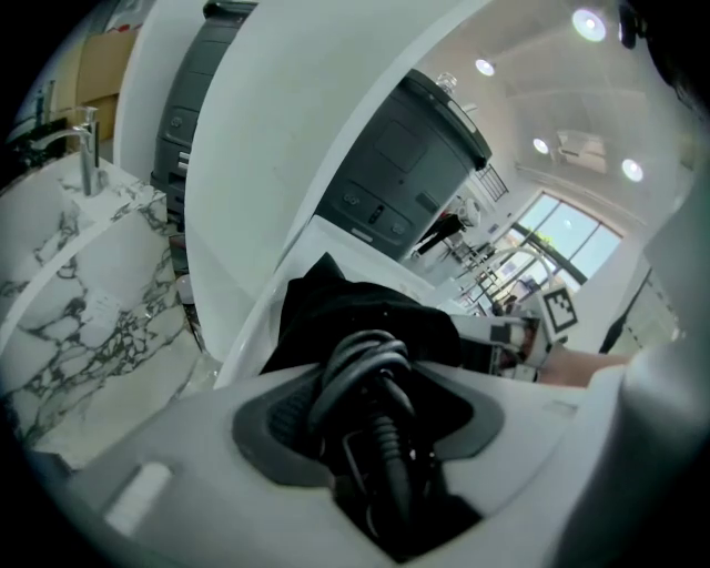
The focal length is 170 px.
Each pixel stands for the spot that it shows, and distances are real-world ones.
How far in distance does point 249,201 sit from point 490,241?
262.65 inches

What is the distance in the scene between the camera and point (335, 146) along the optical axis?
19.7 cm

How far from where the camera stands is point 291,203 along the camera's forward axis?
0.225 m

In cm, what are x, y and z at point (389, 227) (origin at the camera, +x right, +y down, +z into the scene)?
(11.8, -23.6, 68.7)

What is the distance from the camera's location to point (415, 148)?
18.97 inches

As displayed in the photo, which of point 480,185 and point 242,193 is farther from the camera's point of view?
point 480,185

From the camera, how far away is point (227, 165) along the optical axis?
17.8 cm

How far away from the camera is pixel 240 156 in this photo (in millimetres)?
173

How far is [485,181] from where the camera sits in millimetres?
4424

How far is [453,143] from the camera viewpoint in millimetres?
468

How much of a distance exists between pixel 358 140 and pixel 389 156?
121 mm

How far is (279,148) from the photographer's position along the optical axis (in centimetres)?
17.3

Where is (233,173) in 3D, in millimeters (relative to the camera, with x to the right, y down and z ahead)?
(-192, -164, 187)

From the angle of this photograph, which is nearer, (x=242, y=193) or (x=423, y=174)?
(x=242, y=193)

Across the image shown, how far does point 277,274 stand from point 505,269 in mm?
6030

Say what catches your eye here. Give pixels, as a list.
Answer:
- coiled black cord (372, 367)

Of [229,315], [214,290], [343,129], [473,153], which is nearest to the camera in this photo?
[343,129]

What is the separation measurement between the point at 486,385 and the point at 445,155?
73.2cm
